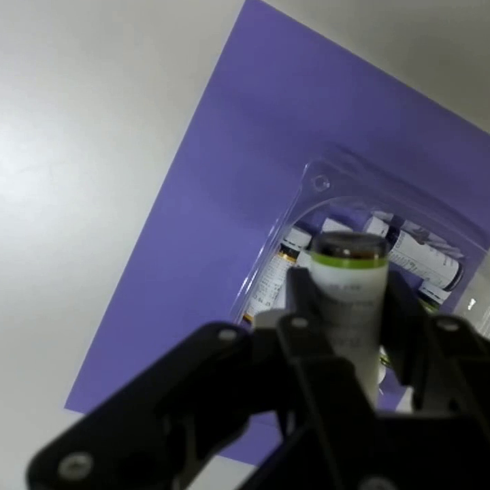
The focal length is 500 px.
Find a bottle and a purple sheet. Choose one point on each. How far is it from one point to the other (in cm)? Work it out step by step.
Bottle: at (412, 256), depth: about 36.5 cm
Purple sheet: at (297, 97), depth: about 35.3 cm
Offset in the image plane: about 14.1 cm
Depth offset = 36.5 - 35.3 = 1.2 cm
Total distance = sqrt(offset in the image plane^2 + depth offset^2) = sqrt(14.1^2 + 1.2^2) = 14.2 cm
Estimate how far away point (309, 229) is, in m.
0.376
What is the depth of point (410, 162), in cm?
38.0
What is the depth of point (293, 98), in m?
0.353
